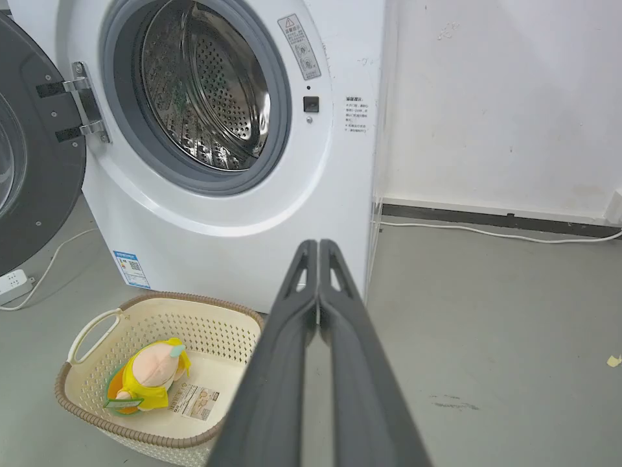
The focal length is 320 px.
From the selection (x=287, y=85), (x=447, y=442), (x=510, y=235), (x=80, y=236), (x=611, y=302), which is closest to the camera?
(x=287, y=85)

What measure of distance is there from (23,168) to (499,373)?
914 millimetres

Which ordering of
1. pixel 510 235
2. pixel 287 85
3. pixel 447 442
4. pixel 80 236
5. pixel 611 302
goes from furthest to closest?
pixel 80 236
pixel 510 235
pixel 611 302
pixel 447 442
pixel 287 85

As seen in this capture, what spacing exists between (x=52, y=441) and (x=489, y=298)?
937mm

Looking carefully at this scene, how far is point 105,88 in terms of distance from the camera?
0.528 m

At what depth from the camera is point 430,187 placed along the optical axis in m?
1.000

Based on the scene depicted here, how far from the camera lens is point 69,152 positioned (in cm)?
53.5

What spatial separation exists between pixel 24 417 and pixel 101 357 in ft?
0.710

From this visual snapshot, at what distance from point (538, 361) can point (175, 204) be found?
2.573ft

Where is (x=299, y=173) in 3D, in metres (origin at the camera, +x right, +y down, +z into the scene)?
(-0.019, -0.098, 0.513)

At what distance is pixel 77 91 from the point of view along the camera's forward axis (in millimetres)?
528

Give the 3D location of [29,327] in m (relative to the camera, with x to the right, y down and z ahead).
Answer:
(-0.686, 0.229, 0.749)

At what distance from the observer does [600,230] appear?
3.013 ft

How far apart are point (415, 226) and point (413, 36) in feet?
1.785

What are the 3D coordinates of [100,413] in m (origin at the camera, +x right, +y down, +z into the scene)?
(-0.349, 0.298, 0.514)

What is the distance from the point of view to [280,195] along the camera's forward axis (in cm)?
54.5

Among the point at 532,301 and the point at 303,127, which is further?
the point at 532,301

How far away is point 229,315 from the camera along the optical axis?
585 mm

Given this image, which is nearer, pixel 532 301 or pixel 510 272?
pixel 532 301

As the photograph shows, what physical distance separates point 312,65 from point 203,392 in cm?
58.2

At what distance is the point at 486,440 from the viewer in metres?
0.511

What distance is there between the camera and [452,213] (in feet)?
3.360

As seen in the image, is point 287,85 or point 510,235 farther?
point 510,235
